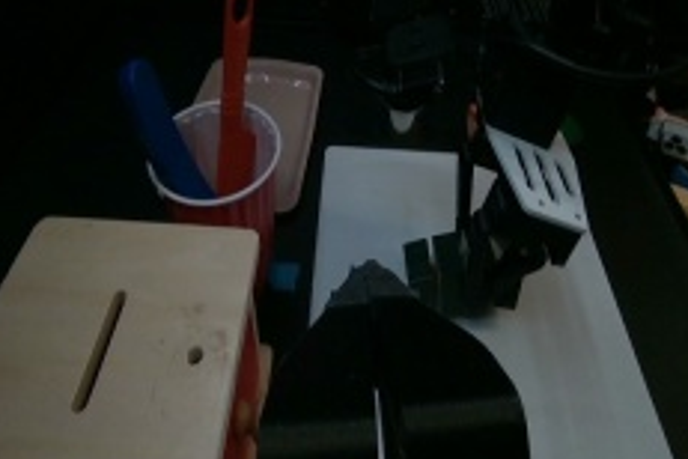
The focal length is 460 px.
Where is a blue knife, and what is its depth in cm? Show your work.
Pixel: (147, 123)
Edges: (144, 143), (173, 128)
Size in pixels = √((173 - 144)² + (143 - 128)²) = 33 px
Actual size ≈ 1.8 cm
Depth = focal length × actual size / size in pixels = 460 × 1.8 / 33 = 25.1 cm
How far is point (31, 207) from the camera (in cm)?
44.1
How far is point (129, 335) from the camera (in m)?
0.226
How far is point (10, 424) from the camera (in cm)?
20.0
